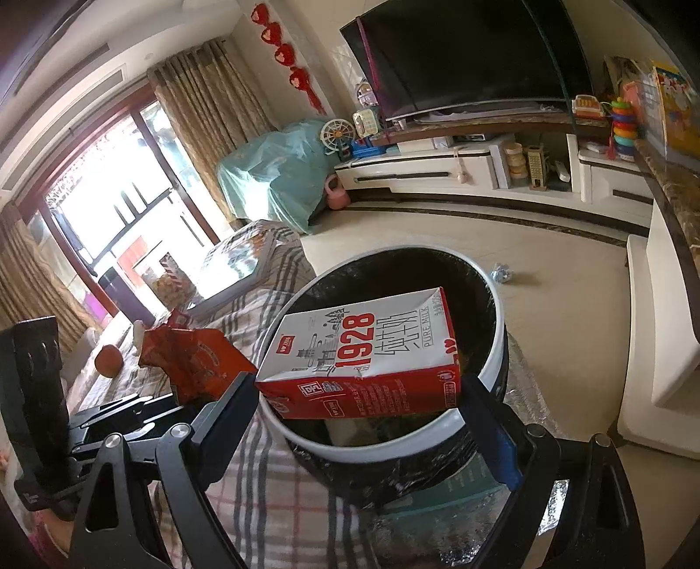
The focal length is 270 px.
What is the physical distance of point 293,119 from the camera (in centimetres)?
209.5

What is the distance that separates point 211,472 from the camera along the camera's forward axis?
63mm

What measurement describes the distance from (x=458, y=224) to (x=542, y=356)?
31.03 inches

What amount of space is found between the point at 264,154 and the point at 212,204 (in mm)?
811

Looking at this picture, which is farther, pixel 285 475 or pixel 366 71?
pixel 366 71

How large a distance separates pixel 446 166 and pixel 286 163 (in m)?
1.130

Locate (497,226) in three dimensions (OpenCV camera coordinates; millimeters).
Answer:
(627, -324, 1034)

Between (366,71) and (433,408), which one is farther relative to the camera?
(366,71)

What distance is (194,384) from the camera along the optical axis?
0.136 meters

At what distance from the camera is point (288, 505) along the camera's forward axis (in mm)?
142

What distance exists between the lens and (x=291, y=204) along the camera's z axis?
170.0 cm

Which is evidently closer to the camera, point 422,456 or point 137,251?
point 422,456

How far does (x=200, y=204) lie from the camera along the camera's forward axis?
2.218 m

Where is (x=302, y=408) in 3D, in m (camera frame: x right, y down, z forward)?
(-0.024, 0.049, 0.114)

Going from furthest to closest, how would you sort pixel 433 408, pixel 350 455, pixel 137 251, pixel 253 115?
pixel 137 251, pixel 253 115, pixel 350 455, pixel 433 408

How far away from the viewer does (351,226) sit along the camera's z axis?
1.624 meters

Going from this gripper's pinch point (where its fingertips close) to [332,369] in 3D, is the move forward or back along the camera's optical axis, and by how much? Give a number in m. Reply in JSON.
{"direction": "back", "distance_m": 0.025}

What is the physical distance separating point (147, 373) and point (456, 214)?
137.4 cm

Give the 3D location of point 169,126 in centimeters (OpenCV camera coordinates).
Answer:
(-192.6, -180.4, 184.1)

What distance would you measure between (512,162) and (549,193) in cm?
21.0

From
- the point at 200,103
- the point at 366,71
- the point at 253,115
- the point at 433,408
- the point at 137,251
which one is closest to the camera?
the point at 433,408

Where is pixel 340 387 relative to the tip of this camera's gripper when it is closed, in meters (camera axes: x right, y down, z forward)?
(-0.007, -0.002, -0.027)

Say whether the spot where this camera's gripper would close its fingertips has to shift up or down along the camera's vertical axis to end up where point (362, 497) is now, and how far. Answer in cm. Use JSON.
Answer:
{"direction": "down", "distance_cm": 9.3}

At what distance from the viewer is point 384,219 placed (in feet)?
4.961

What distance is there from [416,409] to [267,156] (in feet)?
7.114

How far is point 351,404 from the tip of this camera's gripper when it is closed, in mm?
24

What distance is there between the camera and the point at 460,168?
1.088m
